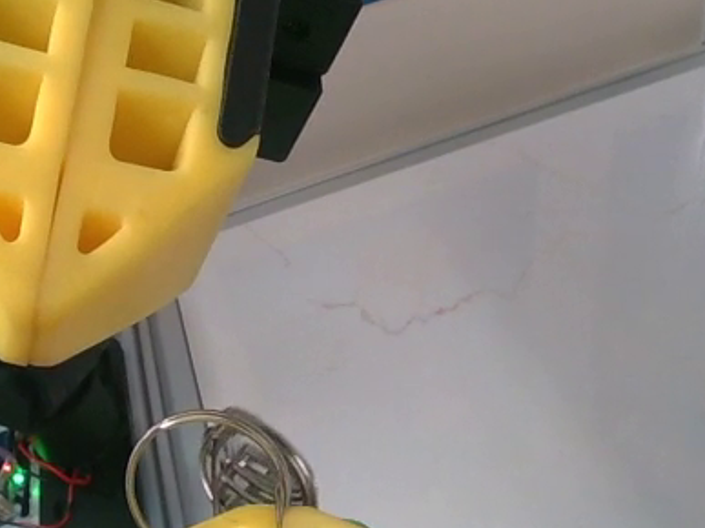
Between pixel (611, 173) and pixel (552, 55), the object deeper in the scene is pixel (552, 55).
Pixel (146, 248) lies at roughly nine centimetres from the camera.
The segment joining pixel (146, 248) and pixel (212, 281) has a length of fifty-five centimetres.
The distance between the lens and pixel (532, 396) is forty-nine centimetres.
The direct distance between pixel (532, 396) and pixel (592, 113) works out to thirty-six centimetres.
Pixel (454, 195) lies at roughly sixty-seven centimetres from the camera.
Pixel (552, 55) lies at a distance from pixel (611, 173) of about twenty-three centimetres.
